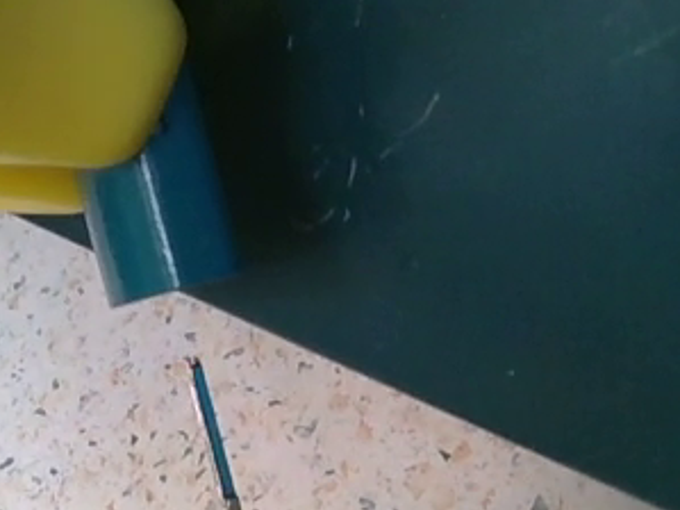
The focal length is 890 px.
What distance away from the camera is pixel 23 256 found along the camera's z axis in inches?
9.55

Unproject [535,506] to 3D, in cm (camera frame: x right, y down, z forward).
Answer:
(3.3, 4.3, 15.3)

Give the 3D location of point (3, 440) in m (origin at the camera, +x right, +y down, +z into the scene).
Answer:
(-0.081, 0.045, 0.206)

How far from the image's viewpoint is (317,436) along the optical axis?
176 mm

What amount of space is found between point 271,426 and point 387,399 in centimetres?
2.5

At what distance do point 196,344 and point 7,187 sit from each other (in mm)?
116

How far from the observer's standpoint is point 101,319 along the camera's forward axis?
0.22 m

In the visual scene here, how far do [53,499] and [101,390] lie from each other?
1.07 inches

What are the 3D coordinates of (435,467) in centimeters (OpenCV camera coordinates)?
(1.7, 3.9, 16.4)

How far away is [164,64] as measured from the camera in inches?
3.10

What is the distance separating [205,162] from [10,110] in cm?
2.1

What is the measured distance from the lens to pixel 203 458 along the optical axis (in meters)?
0.18

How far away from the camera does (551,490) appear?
0.15 metres

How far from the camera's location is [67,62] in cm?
7.0

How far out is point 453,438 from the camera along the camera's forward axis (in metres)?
0.17

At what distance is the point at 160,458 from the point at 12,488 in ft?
0.13

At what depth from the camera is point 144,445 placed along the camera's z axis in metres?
0.19

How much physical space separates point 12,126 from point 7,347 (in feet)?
0.56
